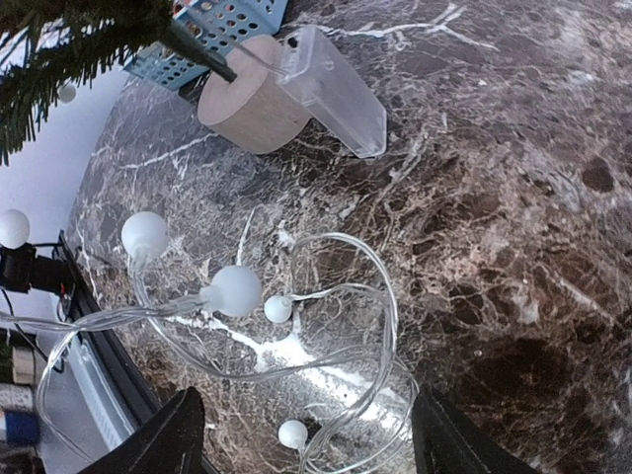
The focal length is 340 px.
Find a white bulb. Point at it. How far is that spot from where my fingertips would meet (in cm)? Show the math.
Where the fingertips would meet: pixel (308, 409), depth ≈ 9.4 cm
White bulb: pixel (238, 283), depth ≈ 9.6 cm
Ahead = object depth - fingertip depth = 9.6 - 9.4 = 0.2 cm
Right of the fingertips ≈ -2.0 cm
Down from the fingertips ≈ -3.9 cm
Total distance = √(ahead² + right² + down²) = √(0.2² + (-2.0)² + (-3.9)²) = 4.4 cm
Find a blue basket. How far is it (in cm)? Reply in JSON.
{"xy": [244, 19], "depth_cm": 26.5}
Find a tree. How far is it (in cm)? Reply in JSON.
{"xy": [93, 35], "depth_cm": 11.7}
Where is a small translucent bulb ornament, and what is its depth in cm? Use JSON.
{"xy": [143, 234], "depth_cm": 9.4}
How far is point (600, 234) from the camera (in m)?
0.104
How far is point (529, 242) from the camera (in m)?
0.123
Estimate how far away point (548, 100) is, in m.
0.128
